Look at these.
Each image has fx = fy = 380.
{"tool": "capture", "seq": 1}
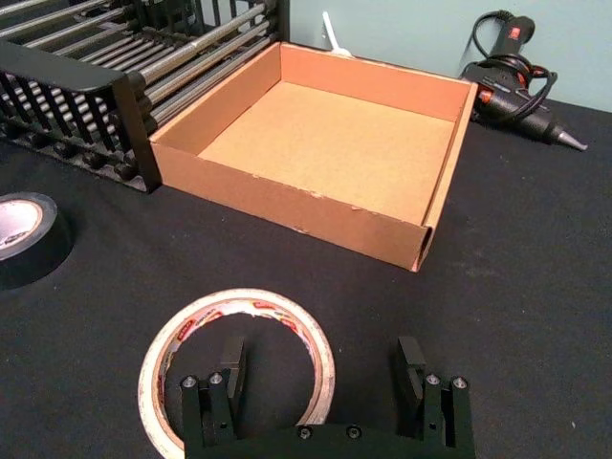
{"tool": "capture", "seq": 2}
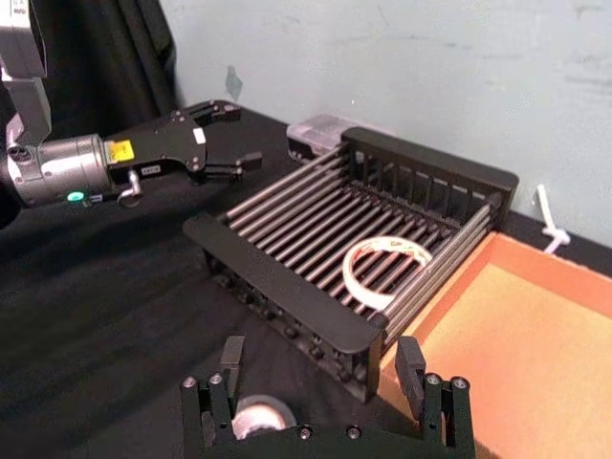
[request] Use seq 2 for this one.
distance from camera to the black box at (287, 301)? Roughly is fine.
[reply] 273 millimetres
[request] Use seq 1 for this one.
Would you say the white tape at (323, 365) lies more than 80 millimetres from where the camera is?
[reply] yes
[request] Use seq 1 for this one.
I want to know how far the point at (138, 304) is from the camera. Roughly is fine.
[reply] 216 millimetres
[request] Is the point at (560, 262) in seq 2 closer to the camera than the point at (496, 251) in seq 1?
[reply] no
